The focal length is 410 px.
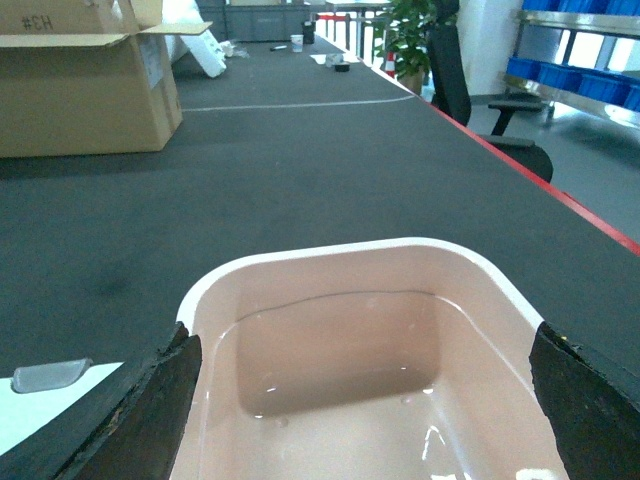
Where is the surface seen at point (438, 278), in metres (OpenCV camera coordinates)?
(0.092, 0.026, 0.336)

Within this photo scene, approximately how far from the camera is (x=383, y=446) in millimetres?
339

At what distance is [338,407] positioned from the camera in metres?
0.368

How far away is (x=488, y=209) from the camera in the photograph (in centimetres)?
71.0

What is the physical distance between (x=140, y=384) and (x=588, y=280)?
1.983 feet

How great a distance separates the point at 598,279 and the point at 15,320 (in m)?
0.745

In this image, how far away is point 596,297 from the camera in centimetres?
51.1

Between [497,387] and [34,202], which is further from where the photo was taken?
[34,202]

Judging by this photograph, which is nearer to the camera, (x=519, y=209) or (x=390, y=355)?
(x=390, y=355)

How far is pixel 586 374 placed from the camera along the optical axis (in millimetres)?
81

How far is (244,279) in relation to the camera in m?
0.309

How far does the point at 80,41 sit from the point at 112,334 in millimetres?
598

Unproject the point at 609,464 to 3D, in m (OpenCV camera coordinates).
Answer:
(0.053, 0.041, 0.076)

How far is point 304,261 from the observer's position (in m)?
0.317

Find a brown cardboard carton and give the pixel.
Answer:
(81, 90)

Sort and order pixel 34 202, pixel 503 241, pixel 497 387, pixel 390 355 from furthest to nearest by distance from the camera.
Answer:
pixel 34 202, pixel 503 241, pixel 390 355, pixel 497 387

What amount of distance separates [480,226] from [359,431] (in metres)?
0.433

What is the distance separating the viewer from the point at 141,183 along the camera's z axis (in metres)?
0.799
